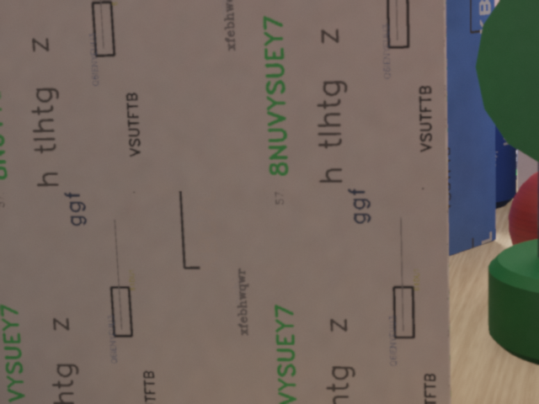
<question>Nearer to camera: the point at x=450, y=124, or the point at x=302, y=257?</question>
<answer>The point at x=302, y=257.</answer>
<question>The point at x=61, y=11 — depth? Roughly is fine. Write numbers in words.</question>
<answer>Forty centimetres.</answer>
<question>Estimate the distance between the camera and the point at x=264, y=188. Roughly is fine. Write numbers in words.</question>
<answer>Forty centimetres.</answer>
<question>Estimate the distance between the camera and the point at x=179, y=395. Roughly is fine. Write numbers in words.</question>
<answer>Forty-two centimetres.</answer>
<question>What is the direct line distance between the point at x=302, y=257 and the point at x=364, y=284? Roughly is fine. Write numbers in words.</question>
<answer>Two centimetres.</answer>
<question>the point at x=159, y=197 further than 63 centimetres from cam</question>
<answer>No.</answer>
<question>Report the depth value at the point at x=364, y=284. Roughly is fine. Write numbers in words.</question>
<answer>Forty centimetres.</answer>
